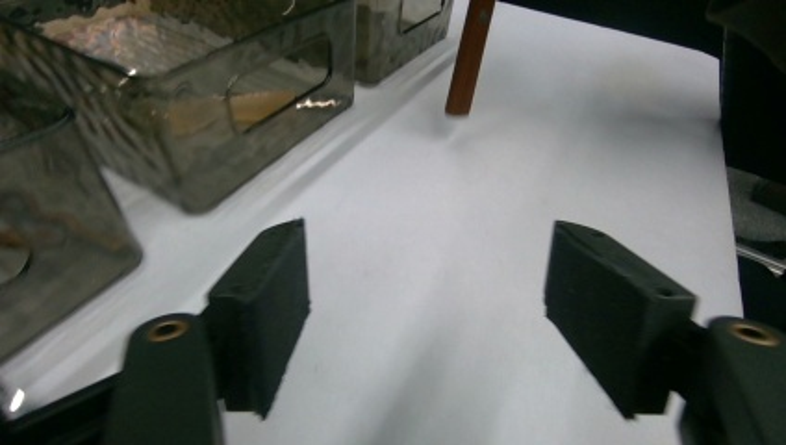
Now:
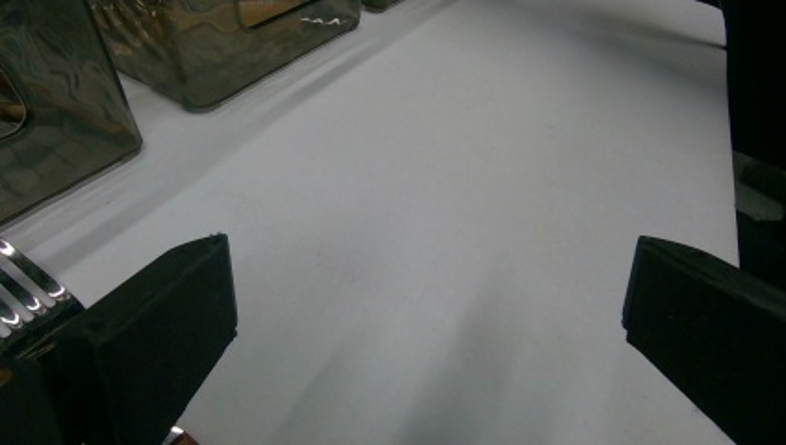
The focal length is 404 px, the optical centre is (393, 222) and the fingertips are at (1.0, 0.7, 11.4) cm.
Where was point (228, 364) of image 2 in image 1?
out of view
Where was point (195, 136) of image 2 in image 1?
[194, 241]
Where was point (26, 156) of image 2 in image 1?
[33, 283]
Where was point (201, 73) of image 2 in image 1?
[198, 174]
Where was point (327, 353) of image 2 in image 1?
out of view
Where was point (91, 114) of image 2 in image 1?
[93, 232]
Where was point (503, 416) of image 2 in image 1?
out of view
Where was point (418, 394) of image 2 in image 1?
out of view
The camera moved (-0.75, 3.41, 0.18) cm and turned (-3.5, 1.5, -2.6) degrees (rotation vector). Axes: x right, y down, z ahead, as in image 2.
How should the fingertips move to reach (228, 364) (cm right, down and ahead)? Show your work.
In image 1: out of view, so can't triangulate
Estimated depth: about 12.9 cm
Right of the camera = (x - centre x) * depth / focal length = (228 - 393) * 12.9 / 404 = -5.3 cm
Down from the camera = (y - centre y) * depth / focal length = (364 - 222) * 12.9 / 404 = 4.5 cm
From the fingertips = (right, down, depth) - fingertips = (-5.3, 4.5, 12.9) - (1.0, 0.7, 11.4) = (-6.3, 3.8, 1.5) cm
Between the fingers? no
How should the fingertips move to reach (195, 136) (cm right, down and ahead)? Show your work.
In image 1: (194, 241)
Lens distortion: small
Without the rotation = (194, 241) rotated by (3.5, -1.5, 2.6) degrees = (181, 207)
Shift in y = 207 - 136 = 71 px
Pixels from centre = 207 - 222 = -15 px
Depth = (focal length * move down - pixels from centre * move ahead) / shift = (404 * 3.41 - (-15) * 0.18) / 71 = (1377.64 - (-2.7)) / 71 = 1380.34 / 71 = 19.4 cm
Right of the camera = (x - centre x) * depth / focal length = (195 - 393) * 19.4 / 404 = -9.5 cm
Down from the camera = (y - centre y) * depth / focal length = (136 - 222) * 19.4 / 404 = -4.1 cm
From the fingertips = (right, down, depth) - fingertips = (-9.5, -4.1, 19.4) - (1.0, 0.7, 11.4) = (-10.5, -4.8, 8.0) cm
Between the fingers? no
